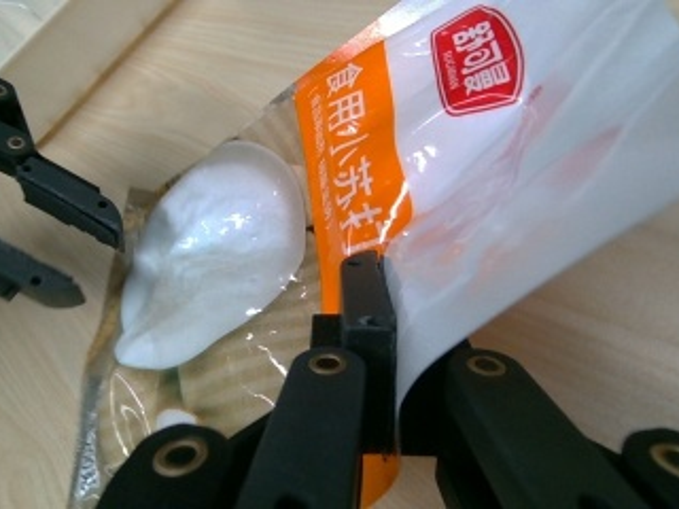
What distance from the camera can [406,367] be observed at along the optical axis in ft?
0.251

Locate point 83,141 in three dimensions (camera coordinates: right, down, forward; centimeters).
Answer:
(-17.1, -7.6, 30.4)

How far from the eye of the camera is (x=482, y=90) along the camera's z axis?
100 mm

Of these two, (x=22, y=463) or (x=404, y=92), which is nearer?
(x=404, y=92)

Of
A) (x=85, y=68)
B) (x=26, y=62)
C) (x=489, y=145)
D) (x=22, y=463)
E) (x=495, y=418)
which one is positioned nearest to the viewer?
(x=495, y=418)

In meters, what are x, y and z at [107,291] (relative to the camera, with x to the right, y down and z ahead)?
(-0.098, 0.016, 0.192)

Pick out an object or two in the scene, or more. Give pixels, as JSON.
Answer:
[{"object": "orange band", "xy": [357, 160]}]

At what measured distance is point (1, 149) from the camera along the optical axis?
16.0 centimetres

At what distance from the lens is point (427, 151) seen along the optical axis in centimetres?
10.8

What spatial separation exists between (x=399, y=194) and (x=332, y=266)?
0.025 metres

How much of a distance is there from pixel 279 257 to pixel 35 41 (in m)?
0.275

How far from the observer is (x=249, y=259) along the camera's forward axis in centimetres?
14.9

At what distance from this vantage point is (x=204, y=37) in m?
0.306

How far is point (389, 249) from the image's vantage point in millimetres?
105

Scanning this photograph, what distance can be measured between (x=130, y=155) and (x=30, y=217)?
3.11 inches

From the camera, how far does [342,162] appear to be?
0.129m

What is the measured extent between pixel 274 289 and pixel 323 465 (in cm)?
8.0

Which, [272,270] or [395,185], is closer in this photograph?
[395,185]
